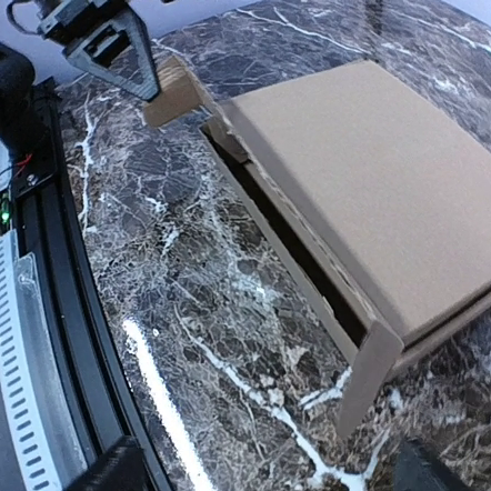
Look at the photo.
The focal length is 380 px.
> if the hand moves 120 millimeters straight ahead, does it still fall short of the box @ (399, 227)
Yes
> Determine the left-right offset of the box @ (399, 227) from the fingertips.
The side offset from the fingertips to the box @ (399, 227) works out to 79 millimeters right.
